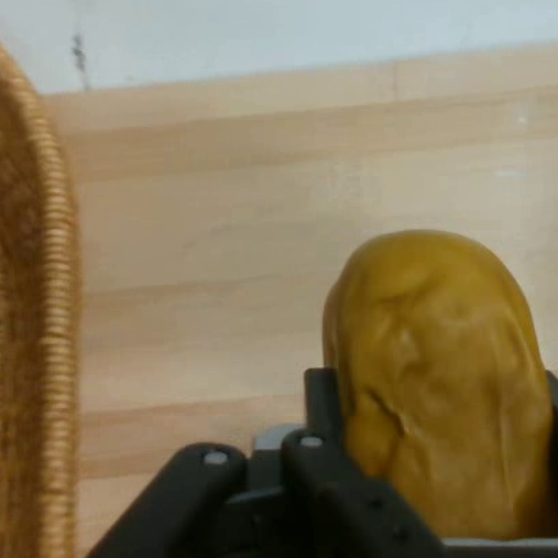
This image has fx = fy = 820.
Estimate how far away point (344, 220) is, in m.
0.333
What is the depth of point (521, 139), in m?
0.341
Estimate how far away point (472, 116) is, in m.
0.345
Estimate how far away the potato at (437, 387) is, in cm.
15.4
